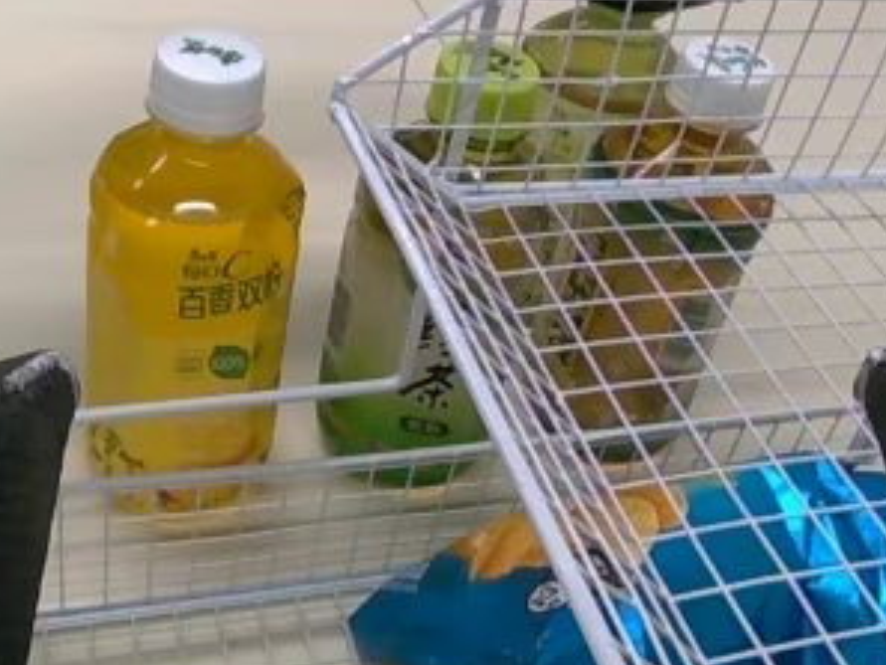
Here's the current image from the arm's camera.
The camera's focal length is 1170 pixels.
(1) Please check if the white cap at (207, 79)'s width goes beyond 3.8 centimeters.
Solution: No
